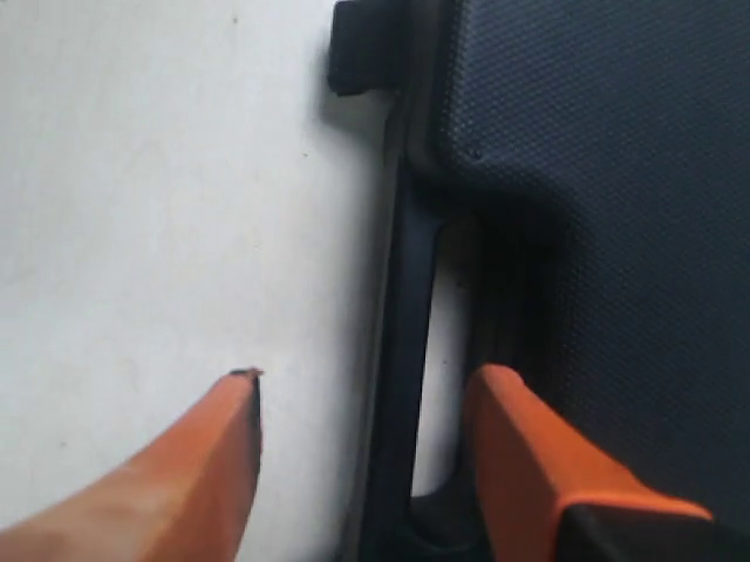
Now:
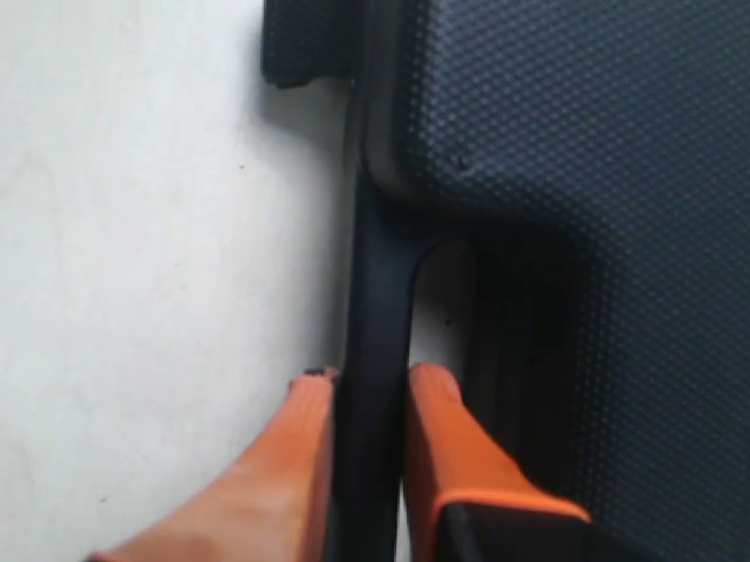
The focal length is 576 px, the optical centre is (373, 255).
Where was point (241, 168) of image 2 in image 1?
[305, 156]
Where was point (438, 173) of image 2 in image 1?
[459, 160]
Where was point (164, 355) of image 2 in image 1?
[242, 297]
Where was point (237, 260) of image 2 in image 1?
[298, 227]
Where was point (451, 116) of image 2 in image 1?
[467, 124]
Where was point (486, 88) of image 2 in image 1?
[492, 105]
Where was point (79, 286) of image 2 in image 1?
[182, 241]
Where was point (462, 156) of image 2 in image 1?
[476, 149]
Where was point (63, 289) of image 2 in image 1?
[171, 243]
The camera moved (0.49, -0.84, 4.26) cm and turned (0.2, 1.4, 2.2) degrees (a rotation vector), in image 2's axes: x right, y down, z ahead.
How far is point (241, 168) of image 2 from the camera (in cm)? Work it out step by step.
In image 1: (305, 156)
Lens distortion: small
Corrected for the turn = (305, 156) rotated by (-0.2, -1.4, -2.2) degrees = (287, 161)
Shift in x = 287 - 241 = 46 px
Pixels from centre = 287 - 373 = -86 px
Depth = (focal length · move right - pixels from centre · move ahead) / shift = (576 · 0.49 - (-86) · 4.26) / 46 = (282.24 - (-366.36)) / 46 = 648.6 / 46 = 14.1 cm
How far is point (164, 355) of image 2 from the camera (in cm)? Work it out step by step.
In image 1: (242, 297)
Lens distortion: small
Corrected for the turn = (242, 297) rotated by (-0.2, -1.4, -2.2) degrees = (229, 305)
Shift in x = 229 - 164 = 65 px
Pixels from centre = 229 - 373 = -144 px
Depth = (focal length · move right - pixels from centre · move ahead) / shift = (576 · 0.49 - (-144) · 4.26) / 65 = (282.24 - (-613.44)) / 65 = 895.68 / 65 = 13.8 cm
